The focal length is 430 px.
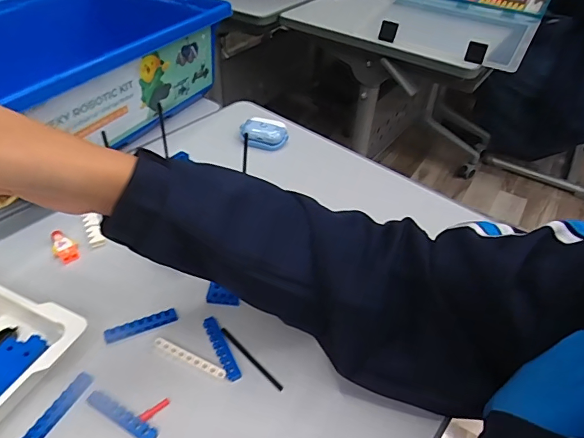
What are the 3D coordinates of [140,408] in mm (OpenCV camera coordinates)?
(-119, 150, 342)

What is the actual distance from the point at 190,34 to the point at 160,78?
78 mm

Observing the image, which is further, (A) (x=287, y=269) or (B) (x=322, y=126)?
(B) (x=322, y=126)

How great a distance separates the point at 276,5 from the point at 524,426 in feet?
4.020

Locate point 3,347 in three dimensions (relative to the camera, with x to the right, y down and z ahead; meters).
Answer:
(-0.238, 0.106, 0.357)

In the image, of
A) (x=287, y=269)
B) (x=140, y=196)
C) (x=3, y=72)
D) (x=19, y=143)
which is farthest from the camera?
(x=3, y=72)

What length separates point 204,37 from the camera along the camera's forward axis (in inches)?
25.33

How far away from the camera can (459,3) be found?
3.634ft

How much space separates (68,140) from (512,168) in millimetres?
1790

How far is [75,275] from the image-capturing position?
44.0 cm

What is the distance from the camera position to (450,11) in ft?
3.638

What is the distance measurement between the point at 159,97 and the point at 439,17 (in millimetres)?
821

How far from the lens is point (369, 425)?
1.104 feet

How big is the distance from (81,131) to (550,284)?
499mm

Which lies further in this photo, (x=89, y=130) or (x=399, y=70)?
(x=399, y=70)

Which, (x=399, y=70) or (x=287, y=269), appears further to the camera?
(x=399, y=70)

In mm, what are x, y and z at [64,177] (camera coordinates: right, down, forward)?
(-133, -24, 253)

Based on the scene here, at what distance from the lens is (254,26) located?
1.130m

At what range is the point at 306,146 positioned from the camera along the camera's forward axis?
2.074 ft

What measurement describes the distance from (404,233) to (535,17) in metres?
1.013

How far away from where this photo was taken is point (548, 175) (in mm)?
1697

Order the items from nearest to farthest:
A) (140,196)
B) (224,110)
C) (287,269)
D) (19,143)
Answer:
(19,143), (140,196), (287,269), (224,110)

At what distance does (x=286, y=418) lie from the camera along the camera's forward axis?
340 millimetres
